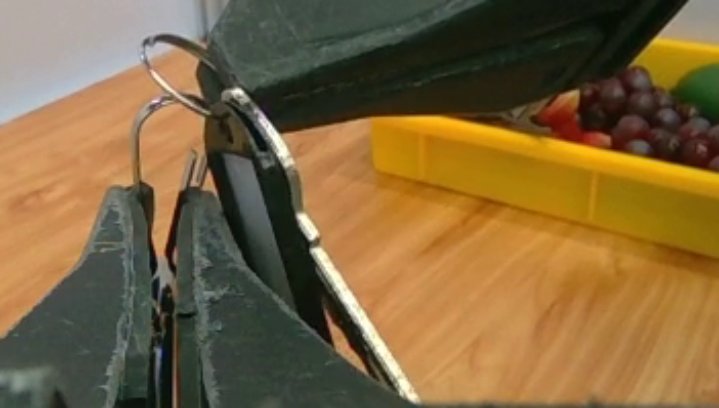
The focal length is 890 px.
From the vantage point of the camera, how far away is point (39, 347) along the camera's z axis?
8.1 cm

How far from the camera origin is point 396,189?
27.79 inches

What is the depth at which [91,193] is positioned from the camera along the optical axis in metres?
0.699

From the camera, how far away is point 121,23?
0.952m

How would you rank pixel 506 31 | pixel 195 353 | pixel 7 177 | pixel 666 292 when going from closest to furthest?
pixel 195 353 → pixel 506 31 → pixel 666 292 → pixel 7 177

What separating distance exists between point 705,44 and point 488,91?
69.8 centimetres

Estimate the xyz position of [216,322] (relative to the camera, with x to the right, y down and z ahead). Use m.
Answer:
(-0.015, 0.012, 0.090)

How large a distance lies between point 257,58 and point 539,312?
469mm

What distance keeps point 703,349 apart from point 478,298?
122 mm

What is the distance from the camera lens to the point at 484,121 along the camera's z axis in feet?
2.266

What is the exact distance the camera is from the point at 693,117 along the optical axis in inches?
28.49

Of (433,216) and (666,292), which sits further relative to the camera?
(433,216)

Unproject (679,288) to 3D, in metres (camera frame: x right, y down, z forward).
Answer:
(0.189, 0.049, 0.598)

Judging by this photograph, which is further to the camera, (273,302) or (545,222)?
(545,222)

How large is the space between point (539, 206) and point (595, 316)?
11.5cm

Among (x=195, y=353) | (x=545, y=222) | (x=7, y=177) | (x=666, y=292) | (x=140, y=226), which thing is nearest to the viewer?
(x=195, y=353)

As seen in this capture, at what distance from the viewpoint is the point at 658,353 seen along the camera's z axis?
0.542 m

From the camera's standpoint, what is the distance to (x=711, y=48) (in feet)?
2.578

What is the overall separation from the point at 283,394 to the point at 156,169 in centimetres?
68.7

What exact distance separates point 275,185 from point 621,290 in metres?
0.503

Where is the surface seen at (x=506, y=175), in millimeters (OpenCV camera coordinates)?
(100, -22, 664)

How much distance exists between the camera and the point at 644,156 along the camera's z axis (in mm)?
634

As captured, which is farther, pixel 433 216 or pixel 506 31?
pixel 433 216
